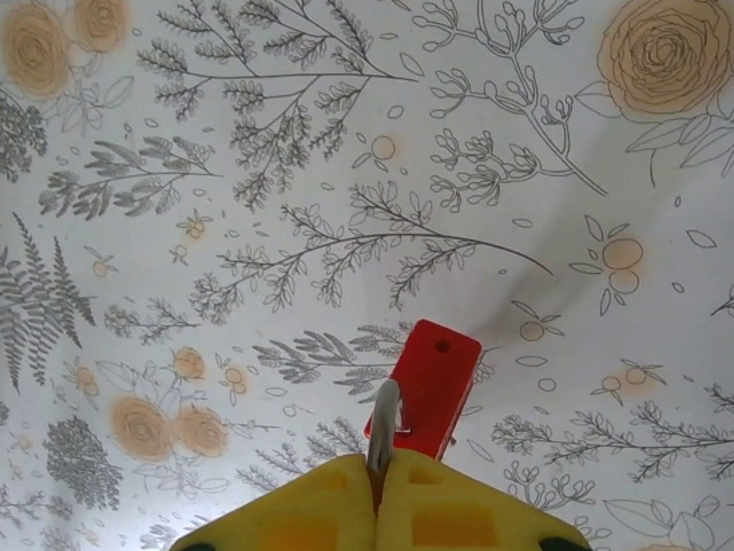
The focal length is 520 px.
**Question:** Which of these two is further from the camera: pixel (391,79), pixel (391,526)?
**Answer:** pixel (391,79)

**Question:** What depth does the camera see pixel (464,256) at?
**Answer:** approximately 199 mm

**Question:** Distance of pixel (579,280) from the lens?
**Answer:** approximately 188 mm

